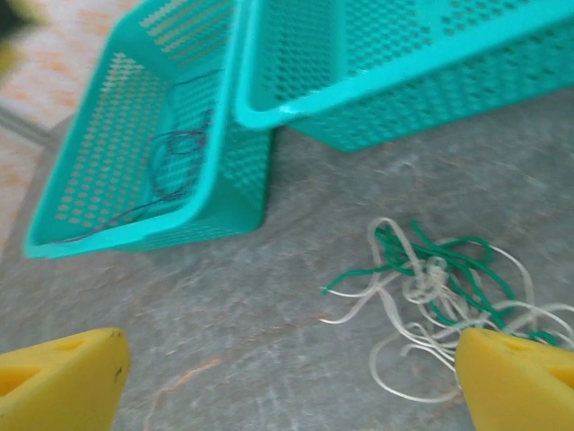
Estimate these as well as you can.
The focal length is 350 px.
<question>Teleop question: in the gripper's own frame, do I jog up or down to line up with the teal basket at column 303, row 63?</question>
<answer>up</answer>
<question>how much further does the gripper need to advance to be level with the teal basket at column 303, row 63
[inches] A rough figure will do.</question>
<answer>about 11 inches</answer>
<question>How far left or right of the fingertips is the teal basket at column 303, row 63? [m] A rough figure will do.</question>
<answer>0.01 metres to the right</answer>
